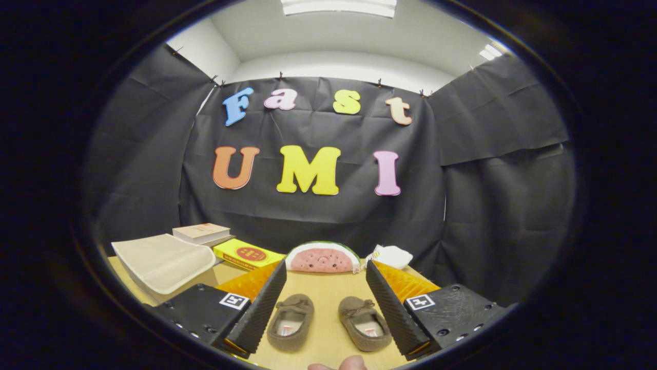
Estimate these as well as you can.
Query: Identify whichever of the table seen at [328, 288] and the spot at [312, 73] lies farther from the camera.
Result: The spot at [312, 73].
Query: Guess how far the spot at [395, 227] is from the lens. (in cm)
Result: About 91.3 centimetres.
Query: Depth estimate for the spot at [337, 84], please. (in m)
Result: About 1.006 metres.
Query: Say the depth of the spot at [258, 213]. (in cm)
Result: About 88.3 centimetres.
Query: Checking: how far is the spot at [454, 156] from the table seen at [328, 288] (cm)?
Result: About 106.4 centimetres.
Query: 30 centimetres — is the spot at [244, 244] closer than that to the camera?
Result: No.
